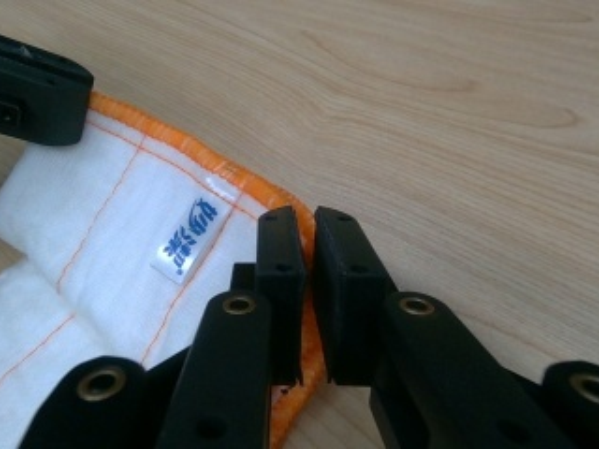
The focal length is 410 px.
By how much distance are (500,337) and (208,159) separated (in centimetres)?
10.6

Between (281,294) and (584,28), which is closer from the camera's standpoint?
(281,294)

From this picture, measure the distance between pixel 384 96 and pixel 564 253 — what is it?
9.9cm

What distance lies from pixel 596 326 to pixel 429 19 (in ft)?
0.543

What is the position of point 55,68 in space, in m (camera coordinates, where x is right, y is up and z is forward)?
(-0.089, 0.057, 0.140)

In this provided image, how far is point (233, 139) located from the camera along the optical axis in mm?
194

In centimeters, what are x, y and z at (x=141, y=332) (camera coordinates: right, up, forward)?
(-4.3, -2.9, 10.6)

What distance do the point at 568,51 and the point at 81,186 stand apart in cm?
21.7

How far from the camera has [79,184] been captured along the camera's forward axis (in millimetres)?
144

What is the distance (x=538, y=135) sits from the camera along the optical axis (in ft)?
0.563

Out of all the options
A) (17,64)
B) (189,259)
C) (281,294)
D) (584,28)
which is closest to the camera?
(281,294)

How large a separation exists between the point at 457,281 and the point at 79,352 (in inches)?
5.03

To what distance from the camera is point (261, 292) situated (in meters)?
0.075

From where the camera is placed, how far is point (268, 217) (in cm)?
9.6

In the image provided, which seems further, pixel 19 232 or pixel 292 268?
pixel 19 232

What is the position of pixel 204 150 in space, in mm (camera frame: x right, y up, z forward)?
(-27, 21, 113)

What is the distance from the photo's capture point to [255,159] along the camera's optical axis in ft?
0.608

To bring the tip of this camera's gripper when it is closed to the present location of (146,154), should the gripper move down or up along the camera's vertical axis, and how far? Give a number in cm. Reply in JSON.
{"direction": "up", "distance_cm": 2.8}

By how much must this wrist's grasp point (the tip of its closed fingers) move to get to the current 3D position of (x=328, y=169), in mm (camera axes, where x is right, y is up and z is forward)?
(13, 30, 64)

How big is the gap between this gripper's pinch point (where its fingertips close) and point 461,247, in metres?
0.070

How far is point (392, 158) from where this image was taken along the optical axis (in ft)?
0.577

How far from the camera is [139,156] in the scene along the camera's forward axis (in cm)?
12.6

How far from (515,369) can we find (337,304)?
0.082 meters

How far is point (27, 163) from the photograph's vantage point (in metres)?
0.154

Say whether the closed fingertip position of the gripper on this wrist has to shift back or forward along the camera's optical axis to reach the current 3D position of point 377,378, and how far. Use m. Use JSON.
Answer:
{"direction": "back", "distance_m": 0.035}

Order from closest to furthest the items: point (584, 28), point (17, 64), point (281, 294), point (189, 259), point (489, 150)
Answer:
1. point (281, 294)
2. point (189, 259)
3. point (17, 64)
4. point (489, 150)
5. point (584, 28)
